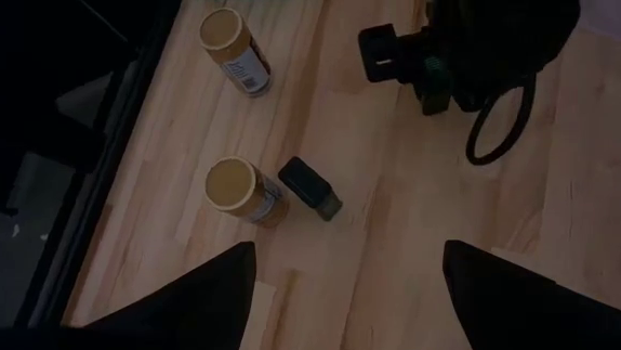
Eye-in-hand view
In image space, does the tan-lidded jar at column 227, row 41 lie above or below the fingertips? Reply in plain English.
The tan-lidded jar at column 227, row 41 appears above the fingertips in the camera image.

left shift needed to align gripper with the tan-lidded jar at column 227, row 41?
Yes

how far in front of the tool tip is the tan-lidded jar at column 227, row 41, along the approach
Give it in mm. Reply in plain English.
Along where the gripper points, the separation between its tips and the tan-lidded jar at column 227, row 41 is 344 mm.

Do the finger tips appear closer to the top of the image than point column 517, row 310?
Yes.

